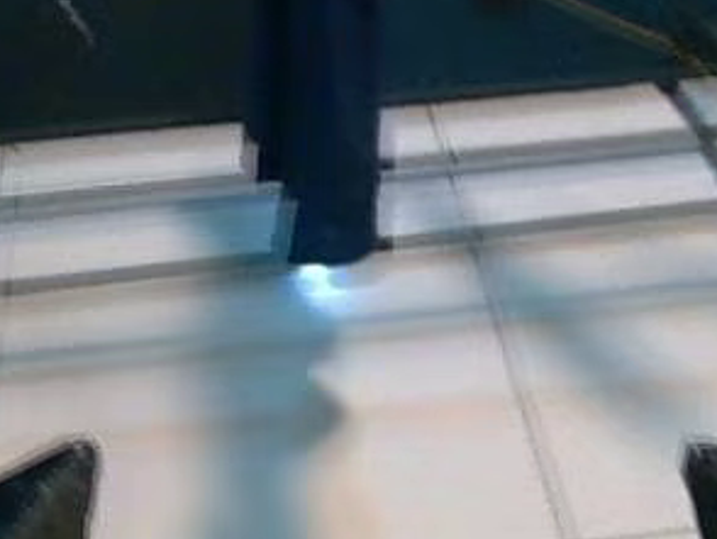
Q1. Camera-to-pixel [84, 374] range (centimeters)?
A1. 95.4

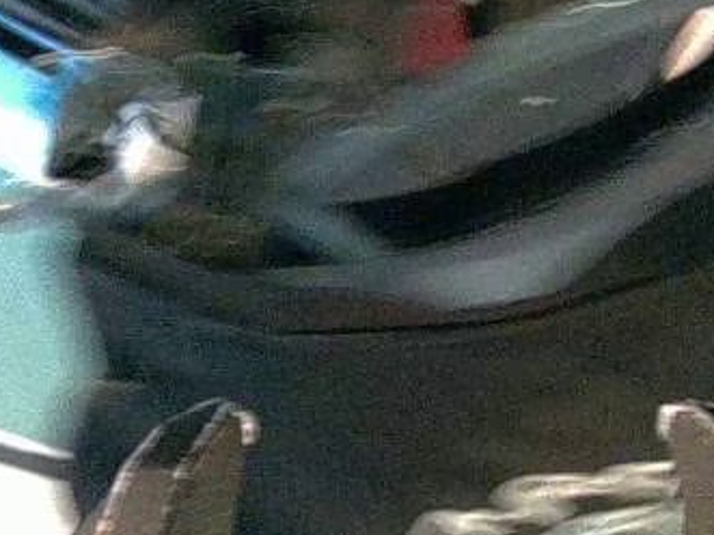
Q2. Camera-to-pixel [145, 488] range (centimeters)?
A2. 8.5

